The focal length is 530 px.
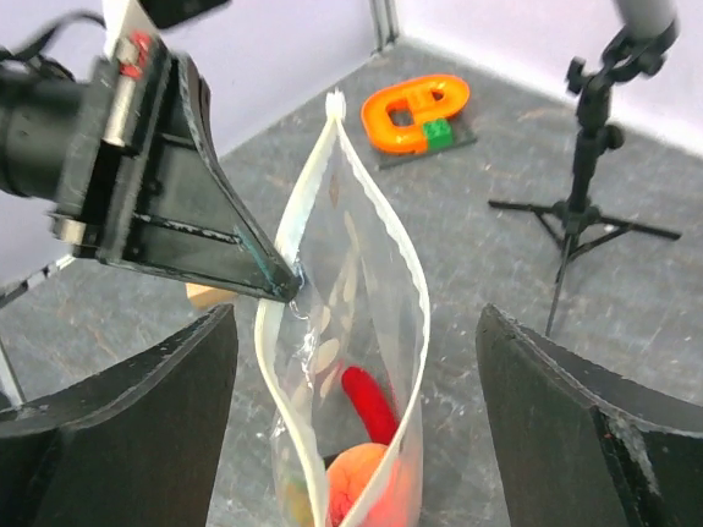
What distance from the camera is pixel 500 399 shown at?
0.121 meters

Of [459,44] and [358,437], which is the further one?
[459,44]

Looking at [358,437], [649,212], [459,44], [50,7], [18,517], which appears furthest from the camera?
[459,44]

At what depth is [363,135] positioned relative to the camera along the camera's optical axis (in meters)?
0.709

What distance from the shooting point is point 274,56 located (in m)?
0.799

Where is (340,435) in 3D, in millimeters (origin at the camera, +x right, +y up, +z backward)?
(-9, -146, -449)

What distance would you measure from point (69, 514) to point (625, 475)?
6.8 centimetres

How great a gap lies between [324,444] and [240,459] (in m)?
0.078

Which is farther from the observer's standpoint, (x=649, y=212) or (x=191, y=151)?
(x=649, y=212)

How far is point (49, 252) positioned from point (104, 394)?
0.763m

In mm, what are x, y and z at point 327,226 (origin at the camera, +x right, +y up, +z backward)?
(-13, 20, -285)

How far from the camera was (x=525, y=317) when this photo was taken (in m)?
0.491

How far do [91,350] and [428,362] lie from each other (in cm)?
36.3

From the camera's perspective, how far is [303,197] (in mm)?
270

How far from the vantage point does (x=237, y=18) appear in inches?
28.88

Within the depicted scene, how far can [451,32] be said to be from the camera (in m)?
0.795

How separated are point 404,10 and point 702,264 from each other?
602 mm

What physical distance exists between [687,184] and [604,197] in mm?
87

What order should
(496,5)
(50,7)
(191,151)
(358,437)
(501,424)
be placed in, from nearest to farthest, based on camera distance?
(501,424) → (191,151) → (358,437) → (50,7) → (496,5)

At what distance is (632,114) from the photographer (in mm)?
626

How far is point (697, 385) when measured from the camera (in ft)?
1.380

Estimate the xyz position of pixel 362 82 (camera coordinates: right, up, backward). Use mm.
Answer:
(17, 275, -797)
